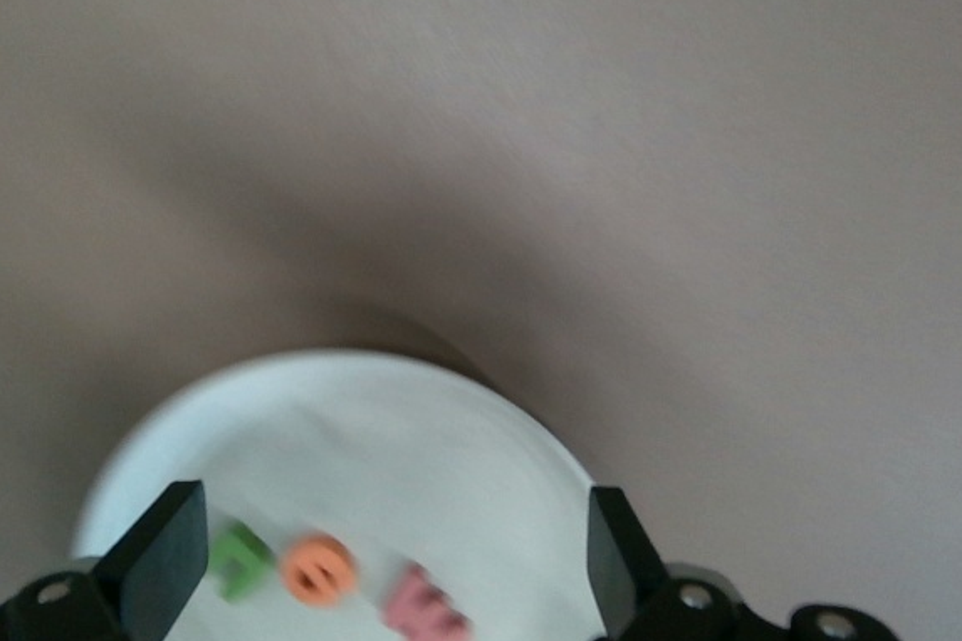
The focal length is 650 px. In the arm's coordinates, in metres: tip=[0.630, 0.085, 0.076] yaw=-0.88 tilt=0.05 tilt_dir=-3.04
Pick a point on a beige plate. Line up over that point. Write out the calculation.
Beige plate: at (375, 428)
Spot straight below the gripper: (418, 399)
Offset right in the image ≈ -0.017 m
Offset up in the image ≈ -0.012 m
Image right, in the arm's axes = (cos(yaw), sin(yaw)) = (cos(-0.88), sin(-0.88)) = (0.637, -0.771)
Image up, in the arm's axes = (-sin(yaw), cos(yaw)) = (0.771, 0.637)
Move = offset right · image right + offset up · image up = -0.017 · (0.637, -0.771) + (-0.012) · (0.771, 0.637) = (-0.020, 0.005) m
Goal = tip + move = (0.630, 0.085) + (-0.020, 0.005) = (0.610, 0.090) m
Length of the move = √((-0.020)² + 0.005²) = 0.021 m
Lined up to begin with (within 0.02 m)? 0.021 ≥ 0.02, so no
